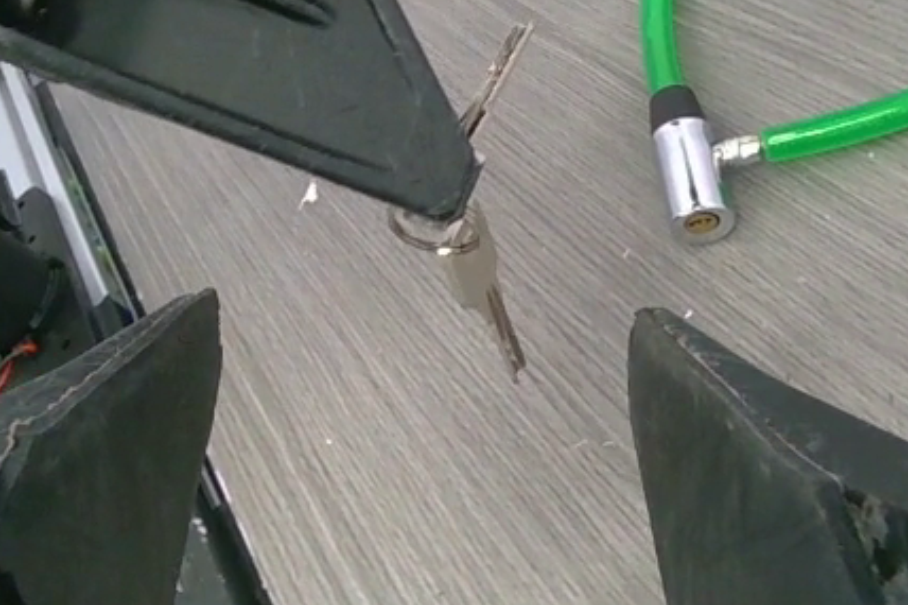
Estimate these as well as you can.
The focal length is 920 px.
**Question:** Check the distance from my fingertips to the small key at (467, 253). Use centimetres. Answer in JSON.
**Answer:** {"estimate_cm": 2.2}

